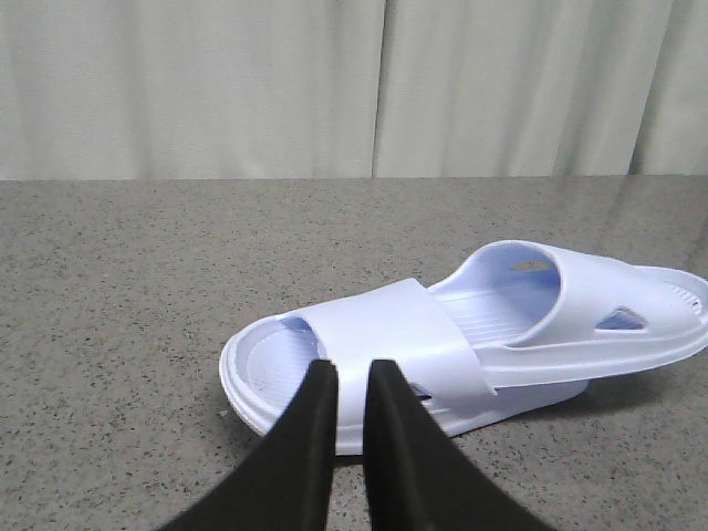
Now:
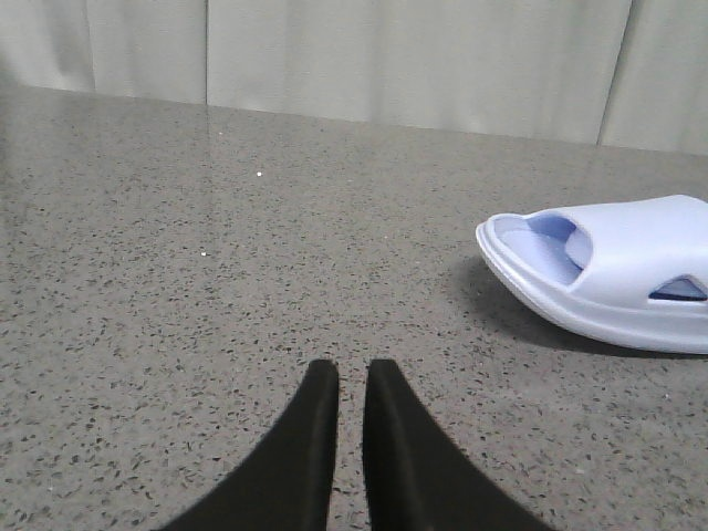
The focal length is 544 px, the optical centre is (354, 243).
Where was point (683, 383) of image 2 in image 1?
hidden
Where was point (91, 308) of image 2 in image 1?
out of view
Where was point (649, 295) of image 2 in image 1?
hidden
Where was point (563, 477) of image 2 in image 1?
out of view
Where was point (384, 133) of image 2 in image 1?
[155, 193]
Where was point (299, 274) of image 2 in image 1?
[25, 442]
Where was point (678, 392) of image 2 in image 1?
hidden
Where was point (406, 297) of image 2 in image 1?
[153, 443]
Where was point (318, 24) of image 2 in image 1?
[56, 83]
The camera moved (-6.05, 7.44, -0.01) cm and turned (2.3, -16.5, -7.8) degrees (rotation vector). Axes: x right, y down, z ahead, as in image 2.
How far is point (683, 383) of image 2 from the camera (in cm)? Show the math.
In image 1: hidden, so can't triangulate
Estimated depth ≈ 25.3 cm
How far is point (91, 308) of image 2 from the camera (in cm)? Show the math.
In image 1: out of view, so can't triangulate
Estimated depth ≈ 25.8 cm
